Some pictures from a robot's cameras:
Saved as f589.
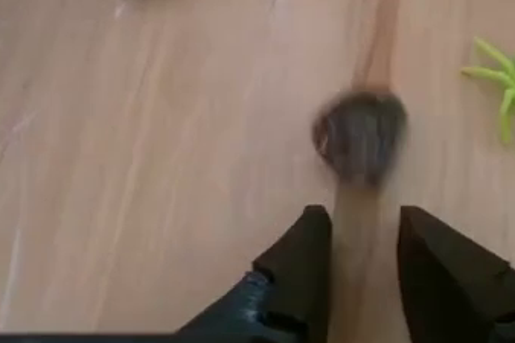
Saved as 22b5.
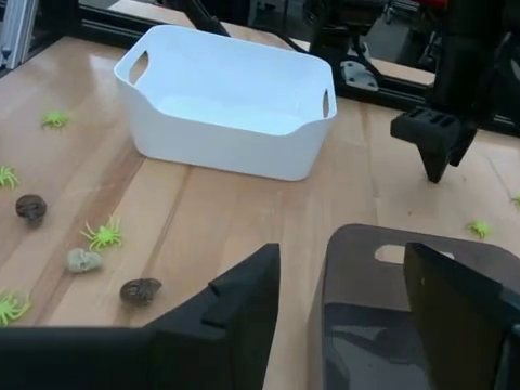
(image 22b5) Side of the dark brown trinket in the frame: left.
